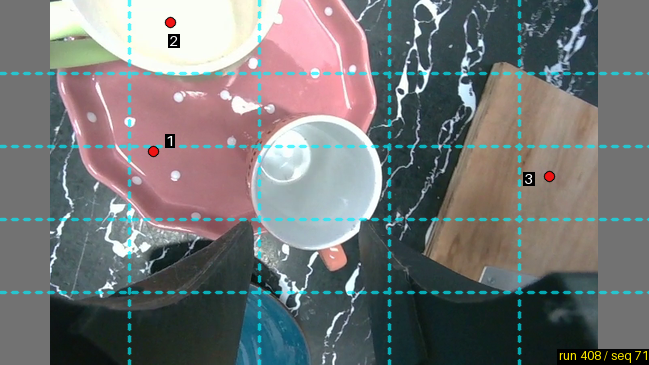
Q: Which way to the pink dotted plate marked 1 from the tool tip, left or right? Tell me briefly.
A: For the pink dotted plate marked 1, it's left.
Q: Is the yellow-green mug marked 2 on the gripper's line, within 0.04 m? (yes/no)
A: no
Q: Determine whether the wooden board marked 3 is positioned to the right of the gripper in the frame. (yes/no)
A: yes
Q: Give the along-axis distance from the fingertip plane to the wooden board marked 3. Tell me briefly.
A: It's 0.126 m.
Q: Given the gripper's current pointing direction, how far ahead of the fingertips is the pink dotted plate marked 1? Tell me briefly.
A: The pink dotted plate marked 1 is 0.082 m ahead.
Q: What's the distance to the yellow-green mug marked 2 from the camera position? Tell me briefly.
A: Roughly 0.137 m from the viewpoint.
